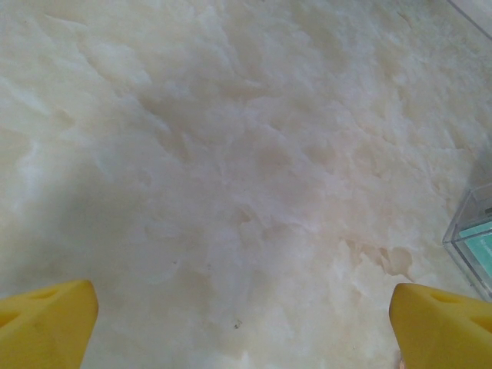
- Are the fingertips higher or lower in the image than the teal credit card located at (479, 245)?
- lower
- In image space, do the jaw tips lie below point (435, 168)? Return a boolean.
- true
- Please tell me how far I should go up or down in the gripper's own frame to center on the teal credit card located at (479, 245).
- down by 10.2 centimeters
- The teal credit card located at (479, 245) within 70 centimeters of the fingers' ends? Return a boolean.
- true
